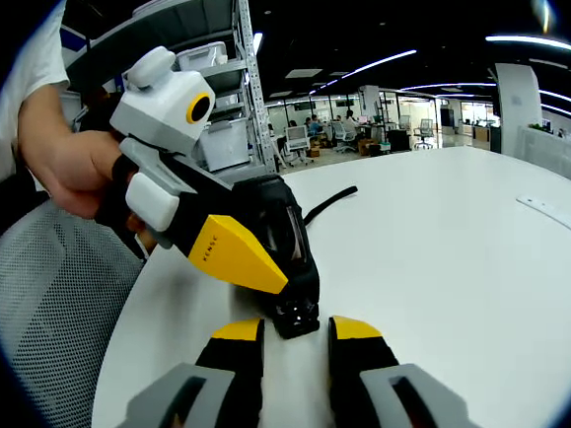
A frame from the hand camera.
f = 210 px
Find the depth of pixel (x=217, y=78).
850 mm

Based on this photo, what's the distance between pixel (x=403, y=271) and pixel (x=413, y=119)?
6410 mm

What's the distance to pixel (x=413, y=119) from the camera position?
4714 mm

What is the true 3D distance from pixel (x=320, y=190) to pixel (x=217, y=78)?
899 mm

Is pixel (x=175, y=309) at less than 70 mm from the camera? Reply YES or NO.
NO

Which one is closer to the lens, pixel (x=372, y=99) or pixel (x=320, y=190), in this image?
Pixel (x=320, y=190)

